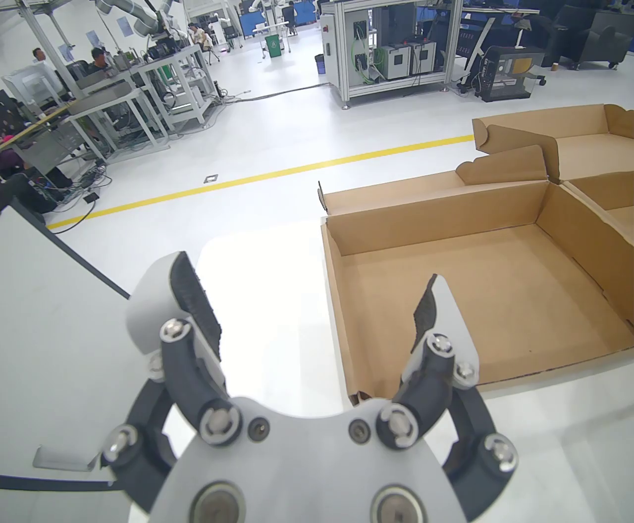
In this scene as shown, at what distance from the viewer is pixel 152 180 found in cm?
240.9

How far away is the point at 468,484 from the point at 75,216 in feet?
10.908

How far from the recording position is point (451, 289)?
0.293 m

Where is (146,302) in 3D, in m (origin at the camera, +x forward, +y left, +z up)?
(0.080, 0.056, -0.013)

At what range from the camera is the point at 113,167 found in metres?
2.913

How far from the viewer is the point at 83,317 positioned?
43.8 cm

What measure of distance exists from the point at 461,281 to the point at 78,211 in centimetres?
331.9

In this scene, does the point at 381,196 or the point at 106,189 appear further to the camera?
the point at 106,189

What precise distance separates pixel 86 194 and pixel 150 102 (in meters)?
1.479

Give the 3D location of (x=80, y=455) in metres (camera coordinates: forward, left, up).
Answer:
(0.348, 0.379, -0.315)

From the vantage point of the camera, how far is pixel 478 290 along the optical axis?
0.936 ft

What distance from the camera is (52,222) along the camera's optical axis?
2288 millimetres

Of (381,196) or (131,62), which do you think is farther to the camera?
(131,62)

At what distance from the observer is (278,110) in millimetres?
3037

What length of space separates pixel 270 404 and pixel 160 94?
403.0 centimetres

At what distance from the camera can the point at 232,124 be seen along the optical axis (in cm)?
300.0

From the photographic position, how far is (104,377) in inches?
17.64

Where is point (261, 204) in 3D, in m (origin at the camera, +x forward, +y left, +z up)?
(1.758, 0.357, 0.446)

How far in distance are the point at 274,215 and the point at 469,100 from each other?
2.444m

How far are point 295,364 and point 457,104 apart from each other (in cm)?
307.3

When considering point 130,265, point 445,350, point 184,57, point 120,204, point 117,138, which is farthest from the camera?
point 117,138

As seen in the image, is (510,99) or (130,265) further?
(510,99)

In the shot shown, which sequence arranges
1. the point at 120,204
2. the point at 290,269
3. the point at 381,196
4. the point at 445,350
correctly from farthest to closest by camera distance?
the point at 120,204 > the point at 381,196 > the point at 290,269 > the point at 445,350
